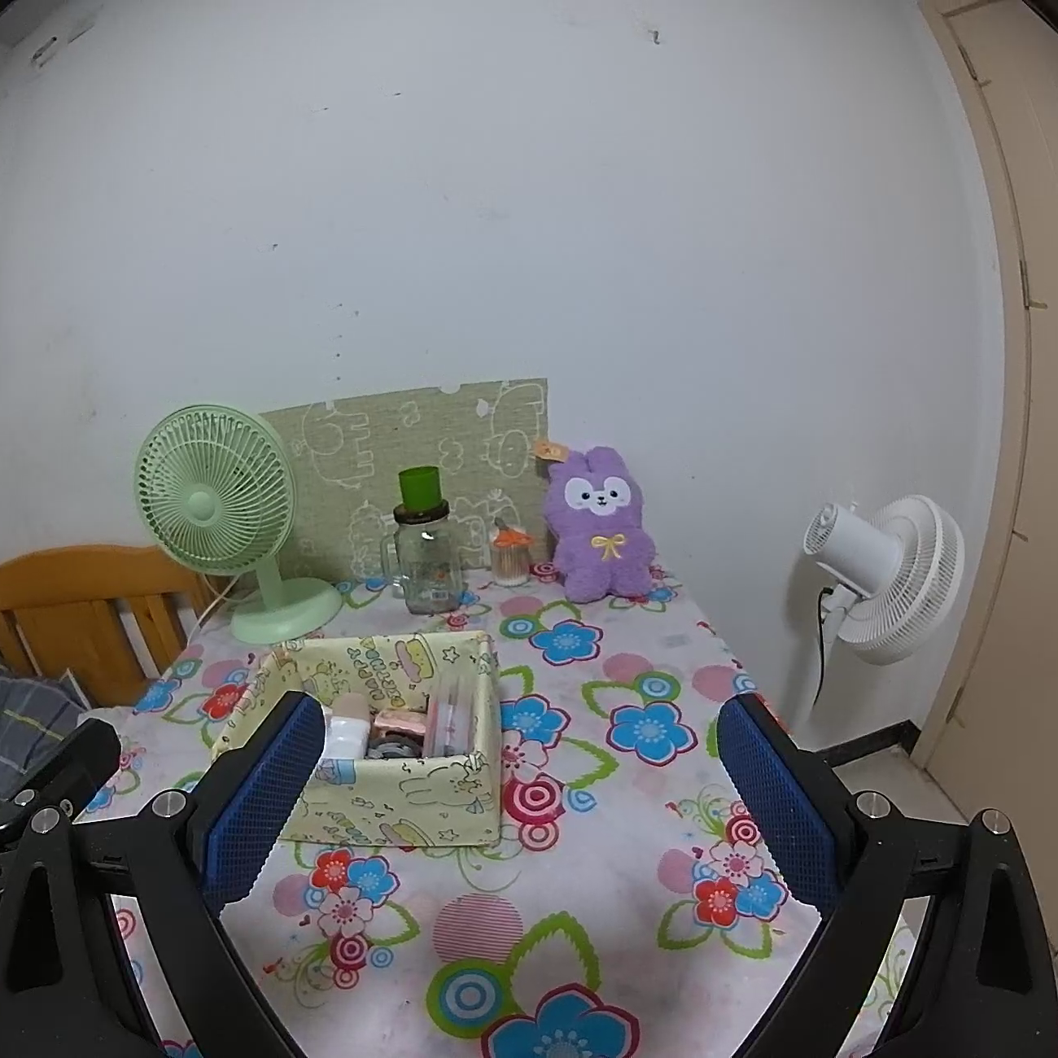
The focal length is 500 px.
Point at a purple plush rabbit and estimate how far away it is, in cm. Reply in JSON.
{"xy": [593, 497], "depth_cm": 66.1}
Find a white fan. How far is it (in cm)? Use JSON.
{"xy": [896, 563], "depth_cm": 61.6}
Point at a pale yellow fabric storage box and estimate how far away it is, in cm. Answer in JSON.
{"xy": [430, 802], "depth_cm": 29.0}
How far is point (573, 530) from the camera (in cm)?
65.3
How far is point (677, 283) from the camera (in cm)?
63.8
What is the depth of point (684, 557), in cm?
80.7
